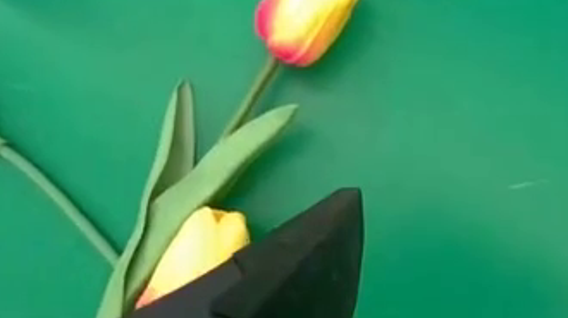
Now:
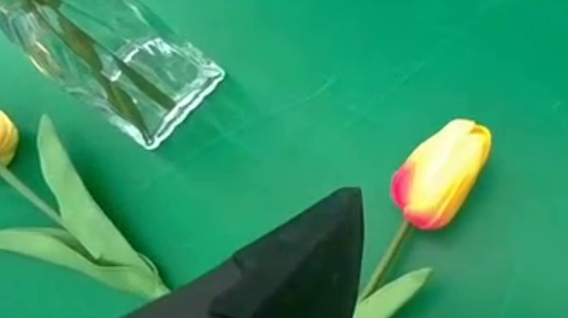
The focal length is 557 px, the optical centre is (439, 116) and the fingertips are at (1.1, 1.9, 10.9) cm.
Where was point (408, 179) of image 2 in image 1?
[273, 8]
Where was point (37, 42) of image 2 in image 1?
out of view
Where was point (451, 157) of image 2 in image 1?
out of view
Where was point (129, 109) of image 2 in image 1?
out of view
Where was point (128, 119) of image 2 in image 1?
out of view
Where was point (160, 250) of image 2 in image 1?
out of view
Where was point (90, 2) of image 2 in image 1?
out of view
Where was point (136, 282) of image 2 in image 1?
out of view
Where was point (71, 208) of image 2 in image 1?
out of view
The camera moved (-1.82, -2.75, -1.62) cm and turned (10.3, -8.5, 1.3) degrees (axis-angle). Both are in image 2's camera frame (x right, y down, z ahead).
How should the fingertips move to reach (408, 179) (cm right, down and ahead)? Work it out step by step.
In image 1: (273, 8)
Lens distortion: small
Without the rotation = (273, 8) rotated by (-10.3, 8.5, -1.3) degrees = (361, 114)
Disparity in y = 114 - 179 = -65 px
Pixels from centre = 114 - 116 = -2 px
Depth = (focal length * move down - pixels from centre * move ahead) / disparity = (557 * (-2.75) - (-2) * (-1.62)) / (-65) = (-1531.75 - 3.24) / (-65) = -1534.99 / (-65) = 23.6 cm
Right of the camera = (x - centre x) * depth / focal length = (408 - 439) * 23.6 / 557 = -1.3 cm
Down from the camera = (y - centre y) * depth / focal length = (179 - 116) * 23.6 / 557 = 2.7 cm
From the fingertips = (right, down, depth) - fingertips = (-1.3, 2.7, 23.6) - (1.1, 1.9, 10.9) = (-2.4, 0.8, 12.7) cm
Is that point where the fingertips would close? no
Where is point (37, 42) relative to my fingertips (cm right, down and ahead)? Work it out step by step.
In image 1: out of view, so can't triangulate
Depth by eye ≈ 21.2 cm
Right of the camera ≈ -15.5 cm
Down from the camera ≈ -2.9 cm
From the fingertips = (right, down, depth) - fingertips = (-15.5, -2.9, 21.2) - (1.1, 1.9, 10.9) = (-16.6, -4.8, 10.3) cm
Is that point where the fingertips would close? no
